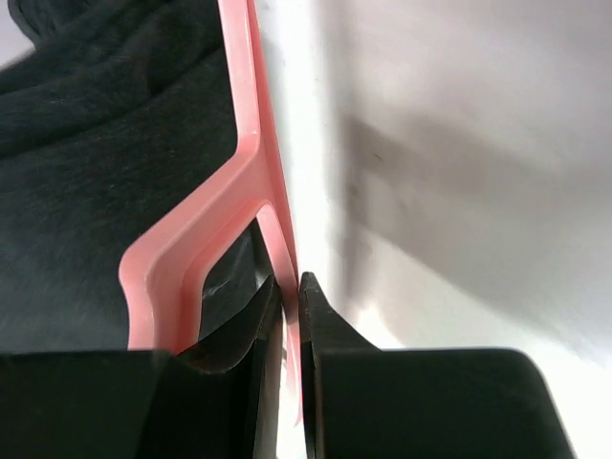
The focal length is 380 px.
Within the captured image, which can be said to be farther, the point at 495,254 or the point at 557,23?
the point at 495,254

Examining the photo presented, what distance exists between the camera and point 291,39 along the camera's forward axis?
140 mm

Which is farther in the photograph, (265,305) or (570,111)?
(265,305)

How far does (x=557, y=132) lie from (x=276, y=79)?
0.358 ft

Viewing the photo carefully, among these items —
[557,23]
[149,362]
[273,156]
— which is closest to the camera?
[149,362]

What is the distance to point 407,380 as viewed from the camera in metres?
0.032

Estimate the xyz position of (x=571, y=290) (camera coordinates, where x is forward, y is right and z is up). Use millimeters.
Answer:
(100, 70, -15)

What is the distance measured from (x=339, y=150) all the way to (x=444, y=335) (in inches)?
3.28

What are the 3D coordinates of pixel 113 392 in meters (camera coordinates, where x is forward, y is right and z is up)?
(0.032, -0.017, -0.014)

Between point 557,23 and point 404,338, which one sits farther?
point 404,338

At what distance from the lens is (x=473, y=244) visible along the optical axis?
11.8cm

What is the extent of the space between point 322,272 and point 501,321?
0.097 m

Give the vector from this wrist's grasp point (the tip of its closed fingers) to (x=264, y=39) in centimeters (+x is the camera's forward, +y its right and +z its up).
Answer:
(0.3, -1.2, 9.7)

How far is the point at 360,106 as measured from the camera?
0.129m

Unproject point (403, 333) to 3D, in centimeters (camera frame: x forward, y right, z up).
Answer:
(17.1, 4.3, -4.6)

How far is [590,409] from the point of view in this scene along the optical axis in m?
0.112

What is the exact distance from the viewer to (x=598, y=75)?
0.075 meters

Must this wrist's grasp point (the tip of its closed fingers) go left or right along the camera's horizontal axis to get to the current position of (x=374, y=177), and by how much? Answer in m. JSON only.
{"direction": "right", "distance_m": 0.030}

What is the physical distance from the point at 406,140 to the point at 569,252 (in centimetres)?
5.5

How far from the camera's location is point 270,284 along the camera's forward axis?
0.129m

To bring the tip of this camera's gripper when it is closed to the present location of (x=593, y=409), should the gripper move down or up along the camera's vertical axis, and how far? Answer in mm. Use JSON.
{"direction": "down", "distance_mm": 33}

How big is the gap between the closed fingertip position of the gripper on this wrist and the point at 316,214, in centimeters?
4.4

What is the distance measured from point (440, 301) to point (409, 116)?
0.070 meters

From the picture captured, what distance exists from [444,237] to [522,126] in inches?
1.78

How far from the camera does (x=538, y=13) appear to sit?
0.078m

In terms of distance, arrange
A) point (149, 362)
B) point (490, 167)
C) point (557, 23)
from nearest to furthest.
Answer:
point (149, 362), point (557, 23), point (490, 167)

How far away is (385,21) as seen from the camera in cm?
10.7
